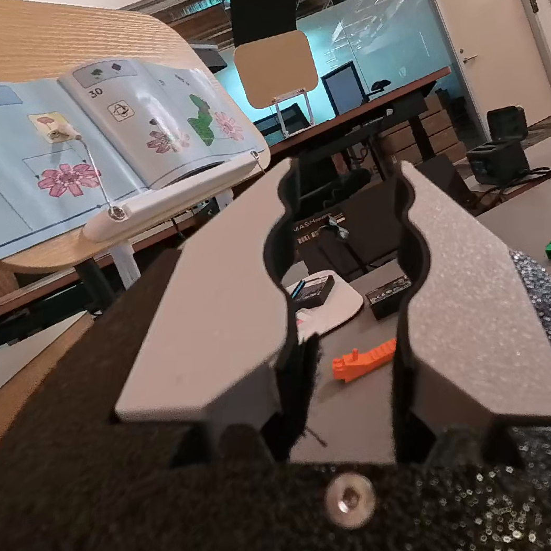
measured depth of the open instruction booklet at (x=22, y=161) (centimetres)	32.0
line length the open instruction booklet at (x=22, y=161) to the surface at (x=127, y=79) (centimetres)	12.3
the surface at (x=8, y=207) z-depth (centimetres)	30.1
the surface at (x=74, y=97) depth from viewpoint (centimetres)	36.9
estimated depth of the surface at (x=447, y=101) (centimetres)	382.8
